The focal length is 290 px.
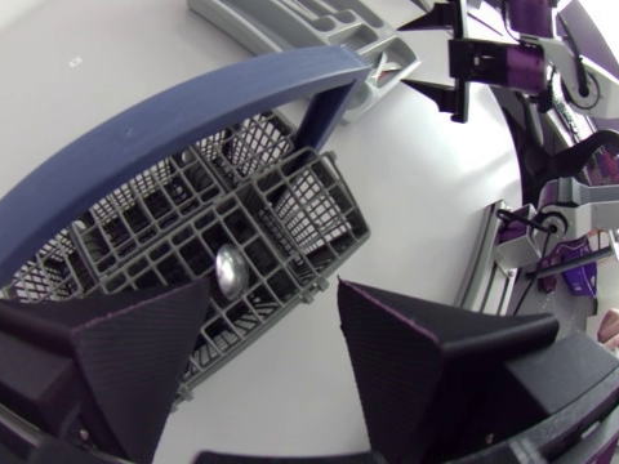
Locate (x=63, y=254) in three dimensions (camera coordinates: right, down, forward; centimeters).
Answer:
(-13.3, 1.5, 11.8)

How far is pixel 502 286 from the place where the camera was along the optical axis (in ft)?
1.158

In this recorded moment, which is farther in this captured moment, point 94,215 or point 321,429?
point 321,429

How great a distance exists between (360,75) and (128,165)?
99mm

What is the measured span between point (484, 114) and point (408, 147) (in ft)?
1.058

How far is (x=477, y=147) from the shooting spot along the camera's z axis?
1.585 ft

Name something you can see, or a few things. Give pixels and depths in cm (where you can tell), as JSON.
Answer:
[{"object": "silver spoon bowl", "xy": [230, 268], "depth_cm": 13.3}, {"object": "basket", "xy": [272, 205]}]

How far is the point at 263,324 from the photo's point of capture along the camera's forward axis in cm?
15.0

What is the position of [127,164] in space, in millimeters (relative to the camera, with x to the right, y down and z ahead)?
(-42, -15, 56)

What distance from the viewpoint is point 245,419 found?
0.235 metres

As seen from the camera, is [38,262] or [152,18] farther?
[152,18]

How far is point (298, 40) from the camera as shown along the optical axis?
36.0cm

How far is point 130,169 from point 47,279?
4.87 inches

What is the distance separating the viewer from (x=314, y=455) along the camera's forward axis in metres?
0.245

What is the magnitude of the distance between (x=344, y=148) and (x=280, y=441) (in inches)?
13.61

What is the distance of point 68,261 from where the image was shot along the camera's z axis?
127mm

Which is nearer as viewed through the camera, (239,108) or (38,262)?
(239,108)

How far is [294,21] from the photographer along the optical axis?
1.115 feet
